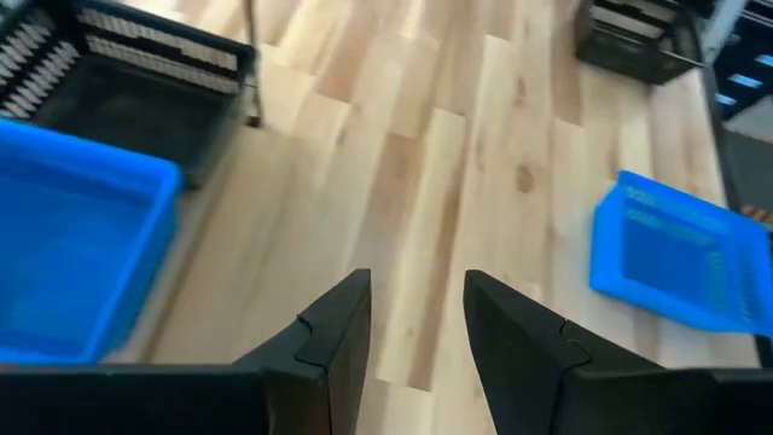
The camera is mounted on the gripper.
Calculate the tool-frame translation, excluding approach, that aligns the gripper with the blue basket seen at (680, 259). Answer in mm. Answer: Aligning the claw with the blue basket seen at (680, 259) in the end effector's frame takes 294 millimeters to the right and 120 millimeters down.
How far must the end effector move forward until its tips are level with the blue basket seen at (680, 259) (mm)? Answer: 272 millimeters along the approach axis.
